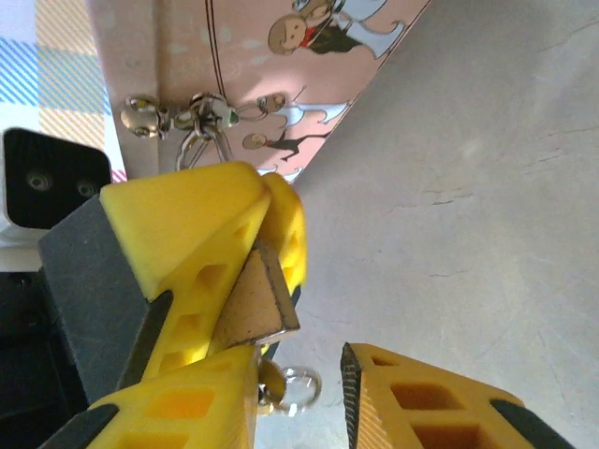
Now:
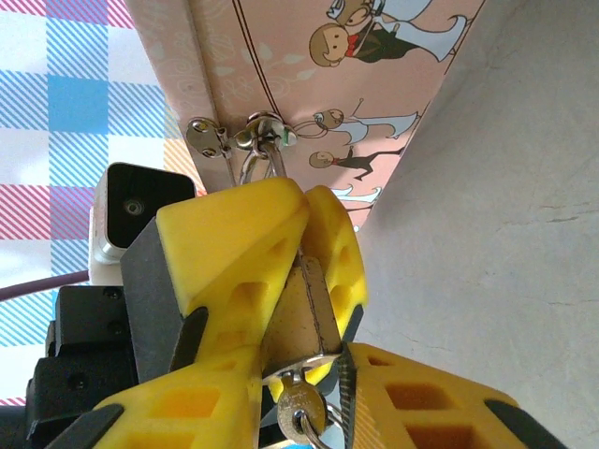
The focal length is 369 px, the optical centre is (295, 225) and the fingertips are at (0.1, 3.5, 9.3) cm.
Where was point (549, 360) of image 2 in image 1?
[429, 324]
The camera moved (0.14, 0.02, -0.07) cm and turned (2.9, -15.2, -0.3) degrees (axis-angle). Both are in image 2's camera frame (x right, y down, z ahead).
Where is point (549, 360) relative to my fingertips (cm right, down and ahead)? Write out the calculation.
Match in image 1: (429, 324)
Lens distortion: small
Without the rotation = (429, 324) rotated by (-2.9, 15.2, 0.3) degrees = (558, 362)
Disparity in x = 558 − 549 = 9 px, too small to triangulate
Depth by eye ≈ 12.2 cm
Right of the camera = (x − centre x) × depth ÷ focal length = (549 − 295) × 12.2 ÷ 369 = 8.4 cm
Down from the camera = (y − centre y) × depth ÷ focal length = (360 − 225) × 12.2 ÷ 369 = 4.5 cm
From the fingertips = (right, down, depth) − fingertips = (8.4, 4.5, 12.2) − (0.1, 3.5, 9.3) = (8.3, 1.0, 2.9) cm
Between the fingers? no
